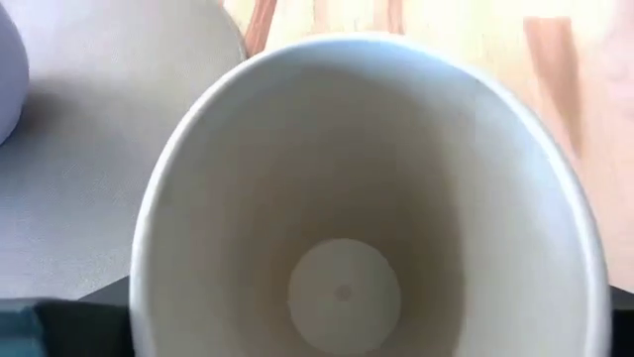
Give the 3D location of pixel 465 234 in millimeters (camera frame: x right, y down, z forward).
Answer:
(40, 14, 88)

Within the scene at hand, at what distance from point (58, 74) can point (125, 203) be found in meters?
0.126

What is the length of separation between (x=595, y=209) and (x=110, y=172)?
0.272 metres

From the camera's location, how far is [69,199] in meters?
0.185

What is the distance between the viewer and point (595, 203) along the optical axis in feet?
0.550

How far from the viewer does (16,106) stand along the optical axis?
0.670ft

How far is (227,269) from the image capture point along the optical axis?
8.5 cm

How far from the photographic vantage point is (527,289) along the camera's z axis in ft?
0.221

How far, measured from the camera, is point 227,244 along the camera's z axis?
8.5 cm

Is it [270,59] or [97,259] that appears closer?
[270,59]

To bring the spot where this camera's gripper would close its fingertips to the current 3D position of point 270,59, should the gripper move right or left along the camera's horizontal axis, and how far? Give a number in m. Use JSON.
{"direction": "left", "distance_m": 0.021}

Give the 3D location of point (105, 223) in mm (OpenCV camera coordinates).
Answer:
(-119, 23, 177)

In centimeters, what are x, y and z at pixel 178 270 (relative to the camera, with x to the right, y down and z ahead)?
(-2.9, 1.8, 6.5)

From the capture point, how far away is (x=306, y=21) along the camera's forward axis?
0.238 m

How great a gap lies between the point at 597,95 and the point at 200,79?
25.4 cm

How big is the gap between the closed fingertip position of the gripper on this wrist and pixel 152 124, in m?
0.161

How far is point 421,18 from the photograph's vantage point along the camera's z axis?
0.764ft

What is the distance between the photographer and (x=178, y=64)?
0.225m

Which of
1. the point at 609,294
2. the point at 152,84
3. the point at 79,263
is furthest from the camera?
the point at 152,84

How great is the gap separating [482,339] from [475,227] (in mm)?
29

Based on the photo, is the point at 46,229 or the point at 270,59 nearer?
the point at 270,59

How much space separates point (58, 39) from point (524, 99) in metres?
0.336

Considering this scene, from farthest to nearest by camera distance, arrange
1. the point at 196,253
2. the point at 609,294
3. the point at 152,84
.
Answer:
1. the point at 152,84
2. the point at 196,253
3. the point at 609,294

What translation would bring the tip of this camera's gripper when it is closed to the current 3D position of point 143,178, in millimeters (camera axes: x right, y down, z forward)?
(-114, -21, 78)

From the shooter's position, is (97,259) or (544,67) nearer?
(97,259)

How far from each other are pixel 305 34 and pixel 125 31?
14.0cm

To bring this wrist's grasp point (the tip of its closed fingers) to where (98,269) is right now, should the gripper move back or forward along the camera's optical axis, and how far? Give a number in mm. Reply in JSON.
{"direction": "forward", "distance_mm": 57}
